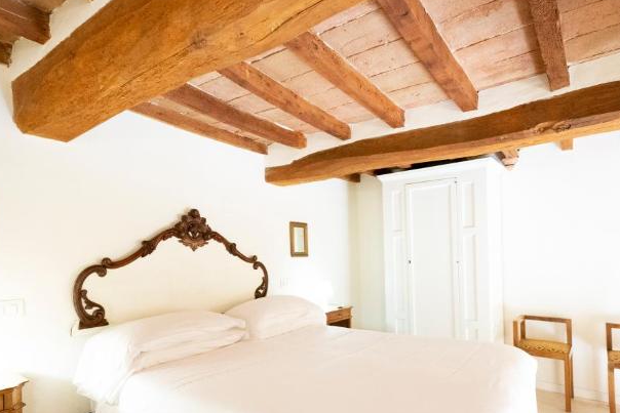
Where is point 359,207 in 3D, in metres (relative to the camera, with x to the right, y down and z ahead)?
(0.65, 0.05, 4.78)

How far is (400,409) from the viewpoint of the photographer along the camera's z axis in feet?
4.38

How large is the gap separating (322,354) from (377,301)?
2.48 metres

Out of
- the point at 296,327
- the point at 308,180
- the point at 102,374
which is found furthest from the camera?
the point at 308,180

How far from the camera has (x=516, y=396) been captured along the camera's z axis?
155 centimetres

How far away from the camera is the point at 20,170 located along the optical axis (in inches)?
81.8

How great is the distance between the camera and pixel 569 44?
1997 millimetres

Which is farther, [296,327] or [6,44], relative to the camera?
[296,327]

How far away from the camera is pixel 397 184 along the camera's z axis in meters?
4.04

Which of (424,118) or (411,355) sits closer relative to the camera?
(411,355)

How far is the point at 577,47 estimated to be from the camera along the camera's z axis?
202cm

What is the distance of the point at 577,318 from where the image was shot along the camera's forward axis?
3301mm

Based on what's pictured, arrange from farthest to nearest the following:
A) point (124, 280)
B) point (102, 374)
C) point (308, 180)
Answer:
point (308, 180)
point (124, 280)
point (102, 374)

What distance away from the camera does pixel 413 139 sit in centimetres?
279

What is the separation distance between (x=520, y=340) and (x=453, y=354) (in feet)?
5.27

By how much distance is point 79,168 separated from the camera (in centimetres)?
232

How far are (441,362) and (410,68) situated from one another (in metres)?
1.66

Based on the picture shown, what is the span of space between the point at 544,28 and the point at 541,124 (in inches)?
28.0

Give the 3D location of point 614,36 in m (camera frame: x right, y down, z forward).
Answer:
(1.52, -0.83, 1.91)

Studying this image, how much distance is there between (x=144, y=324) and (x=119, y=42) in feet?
4.79

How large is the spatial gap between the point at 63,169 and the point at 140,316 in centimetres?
104

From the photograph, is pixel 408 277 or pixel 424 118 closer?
pixel 424 118

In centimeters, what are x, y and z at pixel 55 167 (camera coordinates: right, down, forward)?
(-149, -21, 222)
